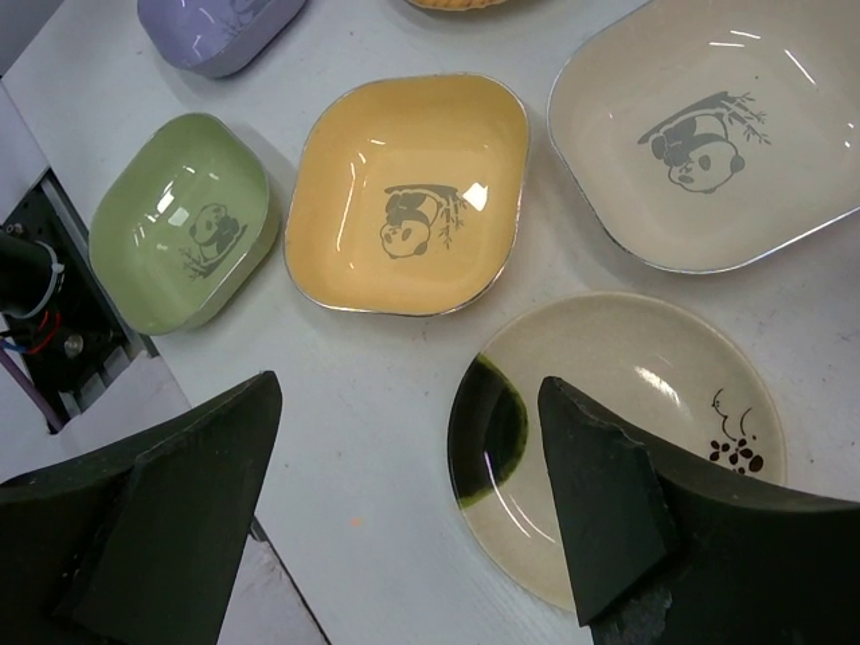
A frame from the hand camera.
**Point to the green plate. Answer "NOT_FOUND" if you can't see it.**
160,202

**How far forward until the jaws are level with the yellow plate? A rough figure will do. Answer "NOT_FOUND" if you can't see it.**
0.22 m.

**Can the camera see the cream plate right now? Return a boolean.**
True

